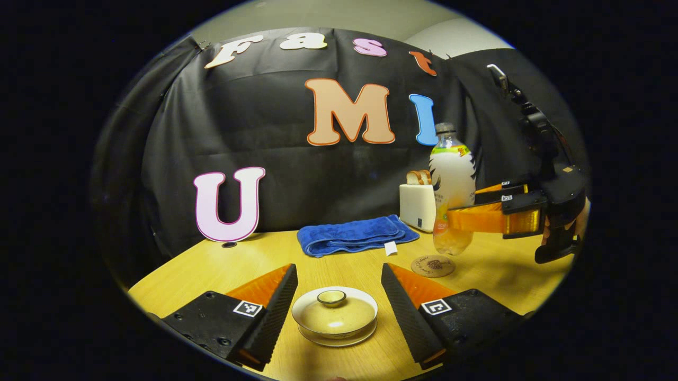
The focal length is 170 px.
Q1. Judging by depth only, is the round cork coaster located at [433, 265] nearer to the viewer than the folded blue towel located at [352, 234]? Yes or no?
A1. yes

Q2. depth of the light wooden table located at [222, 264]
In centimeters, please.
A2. 29.9 cm

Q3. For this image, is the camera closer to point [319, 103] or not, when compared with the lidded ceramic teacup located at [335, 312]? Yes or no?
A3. no

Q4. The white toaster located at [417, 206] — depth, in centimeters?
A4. 47.8 cm

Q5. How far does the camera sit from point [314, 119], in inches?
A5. 21.1 in

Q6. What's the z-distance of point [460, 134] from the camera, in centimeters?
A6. 69.8 cm

